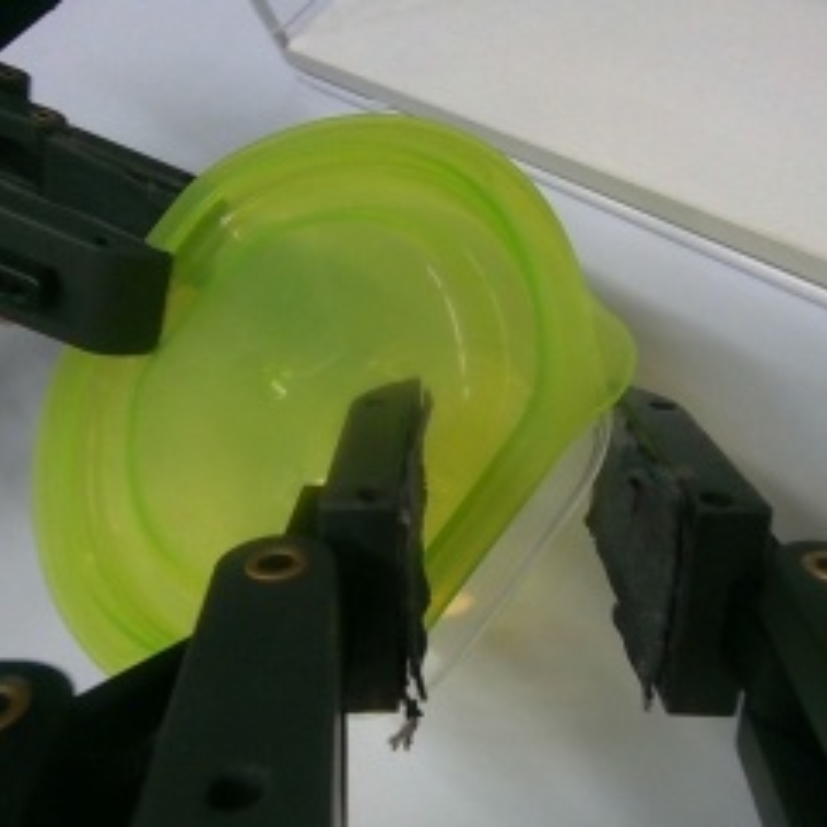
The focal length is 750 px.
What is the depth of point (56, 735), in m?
0.052
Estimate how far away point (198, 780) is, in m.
0.046
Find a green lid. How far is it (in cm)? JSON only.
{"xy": [363, 239], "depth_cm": 12.8}
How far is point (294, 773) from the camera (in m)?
0.047
